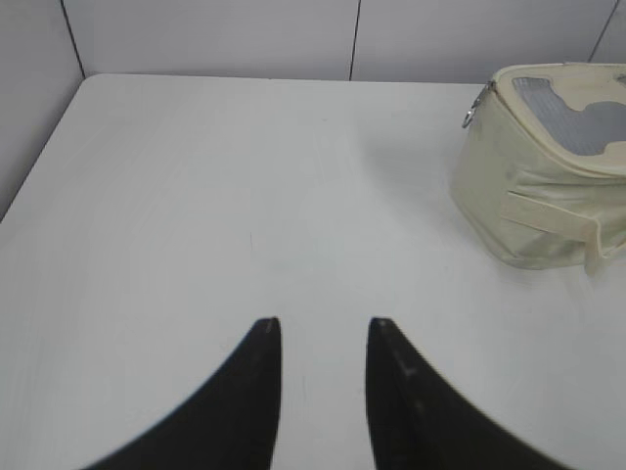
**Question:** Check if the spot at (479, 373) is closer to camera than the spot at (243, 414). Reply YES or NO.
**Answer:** NO

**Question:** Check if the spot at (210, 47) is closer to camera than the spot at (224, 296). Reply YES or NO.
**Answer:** NO

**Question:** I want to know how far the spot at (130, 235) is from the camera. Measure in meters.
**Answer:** 0.473m

